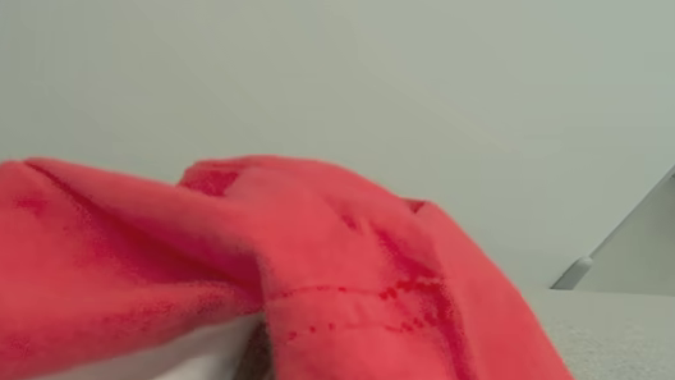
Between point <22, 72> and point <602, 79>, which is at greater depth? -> point <602, 79>
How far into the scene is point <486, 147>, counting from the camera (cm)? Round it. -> 79
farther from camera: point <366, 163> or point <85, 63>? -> point <366, 163>
